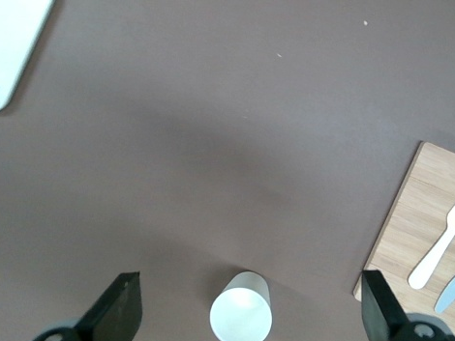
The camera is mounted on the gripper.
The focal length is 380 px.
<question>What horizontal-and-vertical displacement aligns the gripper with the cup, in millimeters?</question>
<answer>33 left; 205 down</answer>
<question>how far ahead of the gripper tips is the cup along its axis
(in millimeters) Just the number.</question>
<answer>307</answer>
